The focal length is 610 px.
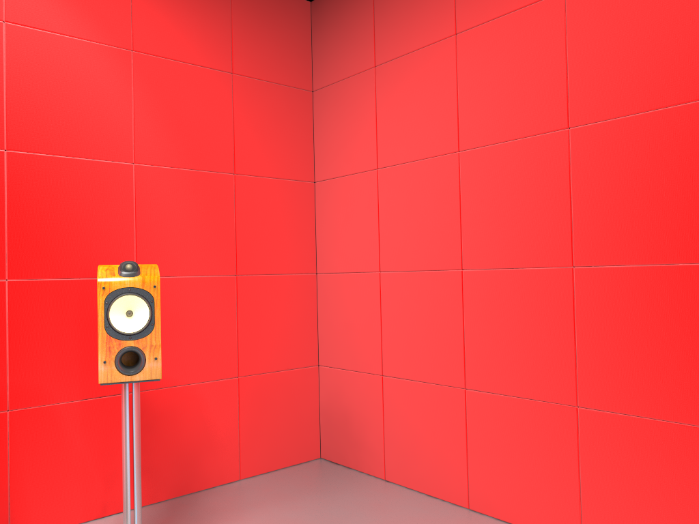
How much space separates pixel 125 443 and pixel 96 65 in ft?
5.13

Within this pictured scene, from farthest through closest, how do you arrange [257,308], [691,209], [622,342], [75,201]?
[257,308] → [75,201] → [622,342] → [691,209]

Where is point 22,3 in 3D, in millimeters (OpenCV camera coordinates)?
(-1287, -1021, 2385)

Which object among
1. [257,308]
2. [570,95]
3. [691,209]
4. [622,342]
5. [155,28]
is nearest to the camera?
[691,209]

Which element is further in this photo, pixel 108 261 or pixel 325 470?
pixel 325 470

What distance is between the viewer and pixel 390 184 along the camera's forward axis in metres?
2.87

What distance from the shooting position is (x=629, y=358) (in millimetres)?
2018

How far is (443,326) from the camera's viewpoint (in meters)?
2.62

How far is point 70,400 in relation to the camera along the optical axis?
2.46m

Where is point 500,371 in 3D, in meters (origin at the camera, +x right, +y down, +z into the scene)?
(0.60, 0.44, 2.40)

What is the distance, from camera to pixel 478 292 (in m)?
2.48

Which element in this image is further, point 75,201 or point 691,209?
point 75,201

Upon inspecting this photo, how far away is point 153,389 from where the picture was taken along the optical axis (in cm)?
268

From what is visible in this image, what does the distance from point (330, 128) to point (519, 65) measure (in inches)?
45.4

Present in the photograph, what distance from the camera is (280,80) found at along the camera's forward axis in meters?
3.18

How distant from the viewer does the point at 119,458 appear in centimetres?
258

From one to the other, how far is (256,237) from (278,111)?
0.68m

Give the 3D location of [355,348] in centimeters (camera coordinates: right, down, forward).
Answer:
(3, 44, 306)

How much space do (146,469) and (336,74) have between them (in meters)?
2.13

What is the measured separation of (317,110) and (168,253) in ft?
3.79

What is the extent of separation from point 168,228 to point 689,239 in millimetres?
2073

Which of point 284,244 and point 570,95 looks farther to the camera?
point 284,244

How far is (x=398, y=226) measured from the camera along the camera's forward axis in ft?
9.28
